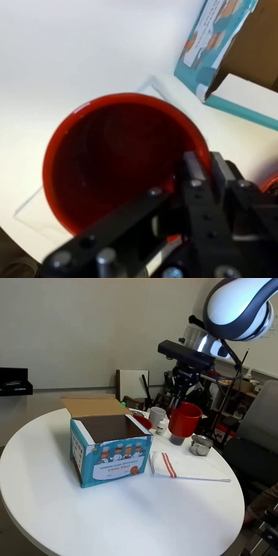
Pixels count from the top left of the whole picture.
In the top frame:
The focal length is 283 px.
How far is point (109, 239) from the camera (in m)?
0.092
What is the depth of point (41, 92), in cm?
42.7
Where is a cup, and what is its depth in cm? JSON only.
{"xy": [118, 155], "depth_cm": 23.8}
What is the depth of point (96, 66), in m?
0.420
